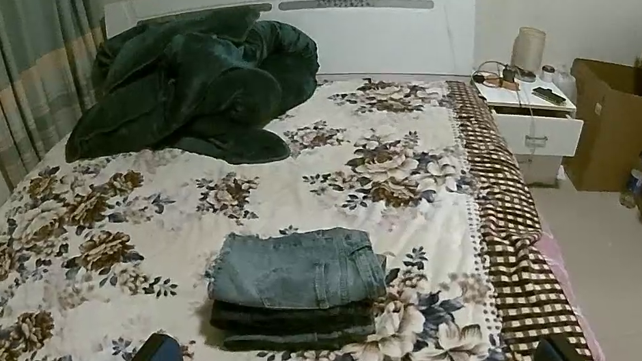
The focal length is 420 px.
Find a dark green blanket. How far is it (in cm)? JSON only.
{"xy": [201, 81], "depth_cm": 134.6}
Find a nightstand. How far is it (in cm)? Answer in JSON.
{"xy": [539, 139], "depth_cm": 177.9}
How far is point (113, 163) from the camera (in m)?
1.374
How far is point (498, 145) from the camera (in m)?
1.423
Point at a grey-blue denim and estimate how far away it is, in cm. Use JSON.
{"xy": [311, 269], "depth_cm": 87.0}
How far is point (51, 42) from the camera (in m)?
1.604
